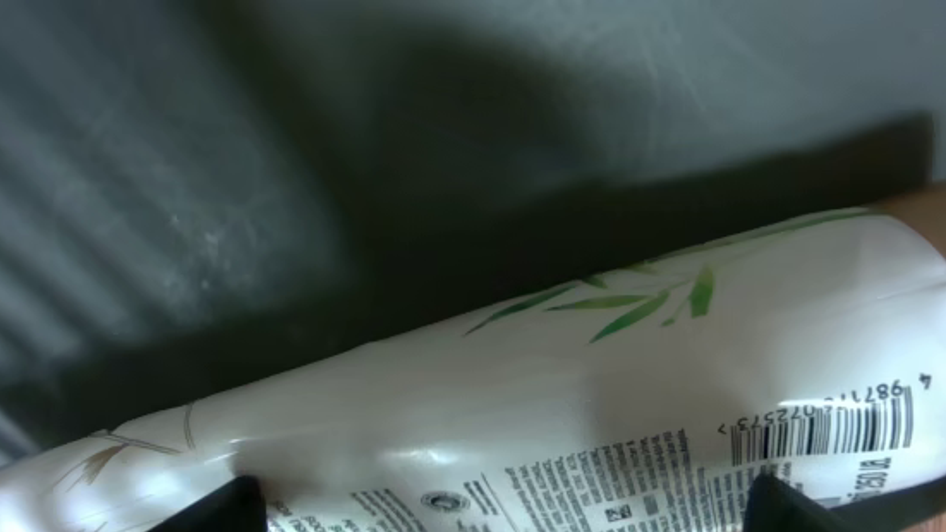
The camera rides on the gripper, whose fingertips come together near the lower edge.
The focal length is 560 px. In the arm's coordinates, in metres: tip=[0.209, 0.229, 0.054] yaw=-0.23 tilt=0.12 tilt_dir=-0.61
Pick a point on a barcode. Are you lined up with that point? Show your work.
Barcode: at (826, 429)
Going straight down, the gripper lands at: (489, 508)
Offset right in the picture ≈ 0.054 m
Offset up in the picture ≈ 0.017 m
Picture right, in the arm's axes = (cos(yaw), sin(yaw)) = (cos(-0.23), sin(-0.23)) = (0.974, -0.228)
Picture up, in the arm's axes = (-sin(yaw), cos(yaw)) = (0.228, 0.974)
Move = offset right × picture right + offset up × picture up = 0.054 × (0.974, -0.228) + 0.017 × (0.228, 0.974) = (0.056, 0.004) m
Target = tip + move = (0.209, 0.229) + (0.056, 0.004) = (0.265, 0.233) m
Distance to move = √(0.056² + 0.004²) = 0.056 m
Lined up (within 0.02 m)? 0.056 ≥ 0.02, so no
